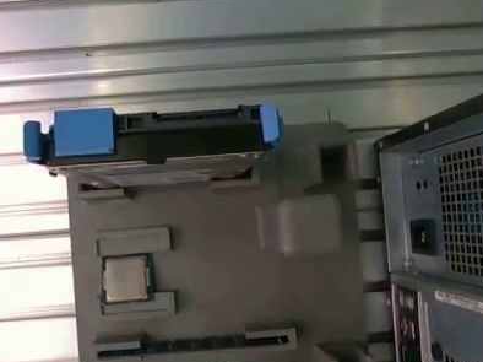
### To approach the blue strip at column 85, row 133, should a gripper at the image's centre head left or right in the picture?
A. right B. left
B. left

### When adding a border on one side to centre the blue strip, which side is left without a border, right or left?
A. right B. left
A. right

